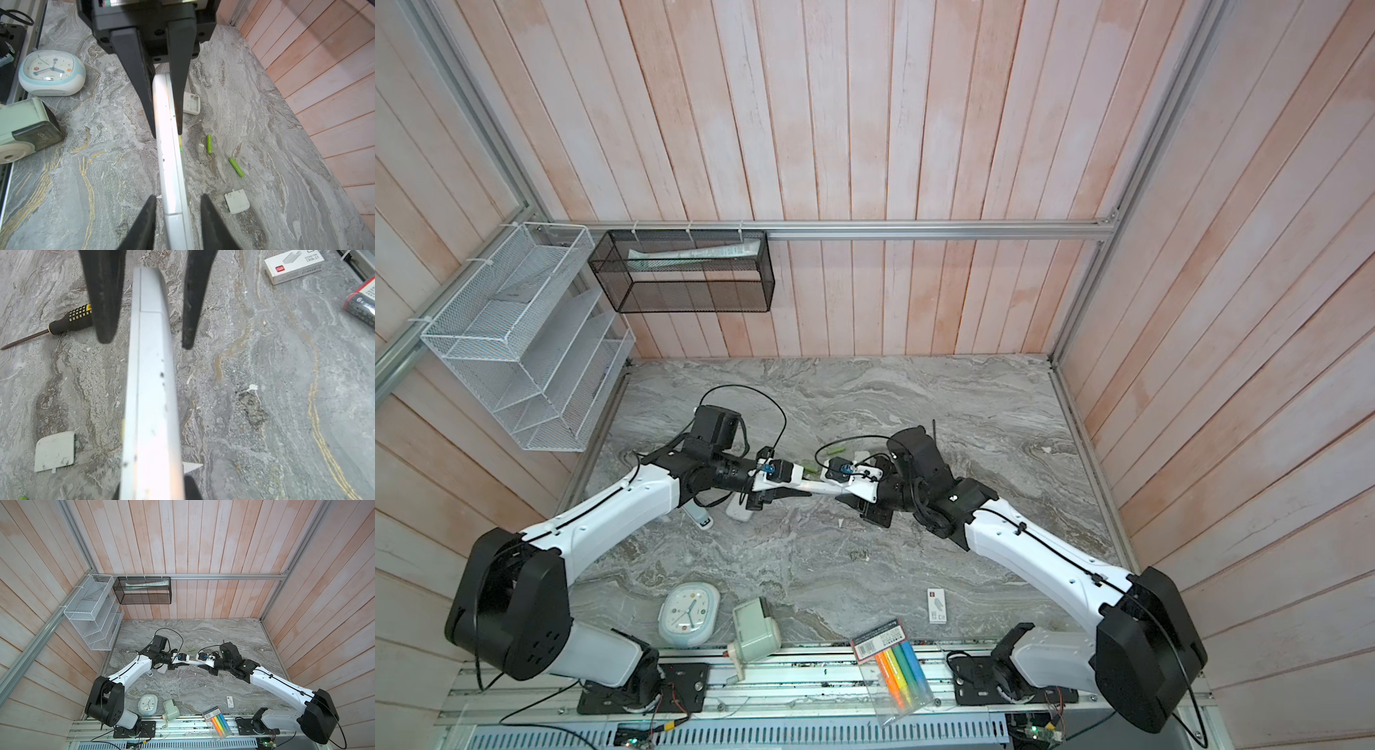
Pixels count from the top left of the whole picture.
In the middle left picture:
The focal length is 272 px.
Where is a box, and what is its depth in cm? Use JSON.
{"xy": [294, 262], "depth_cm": 31.5}
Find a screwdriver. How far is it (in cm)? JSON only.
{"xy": [64, 322], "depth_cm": 38.3}
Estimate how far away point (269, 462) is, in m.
0.233
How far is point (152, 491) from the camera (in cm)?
6.5
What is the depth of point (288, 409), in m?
0.250
